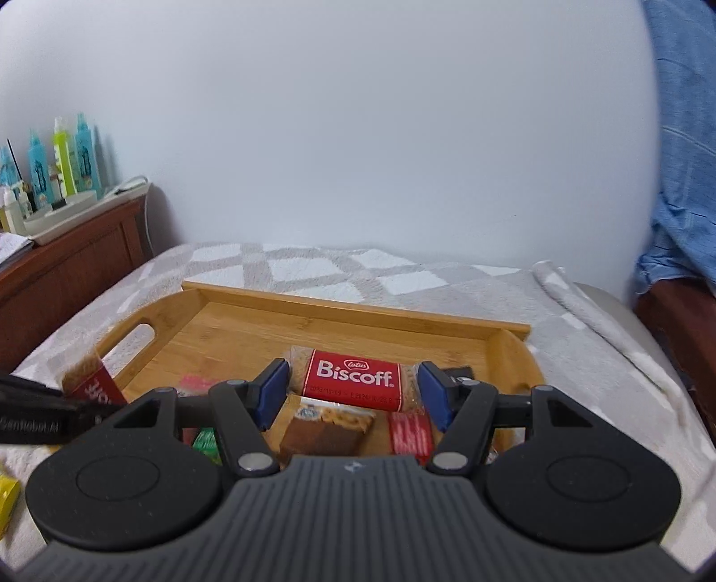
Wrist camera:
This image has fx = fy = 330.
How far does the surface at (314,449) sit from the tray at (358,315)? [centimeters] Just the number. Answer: 15.3
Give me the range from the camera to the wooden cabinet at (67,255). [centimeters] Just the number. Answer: 39.9
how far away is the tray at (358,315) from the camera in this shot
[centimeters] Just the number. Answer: 31.5
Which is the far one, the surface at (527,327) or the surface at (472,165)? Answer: surface at (472,165)
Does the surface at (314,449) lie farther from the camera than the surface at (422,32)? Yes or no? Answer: No.
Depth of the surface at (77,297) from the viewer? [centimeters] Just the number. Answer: 42.7
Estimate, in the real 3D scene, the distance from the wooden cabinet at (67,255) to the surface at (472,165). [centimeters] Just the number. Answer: 66.9
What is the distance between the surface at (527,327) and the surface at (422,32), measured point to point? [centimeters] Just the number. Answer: 42.4
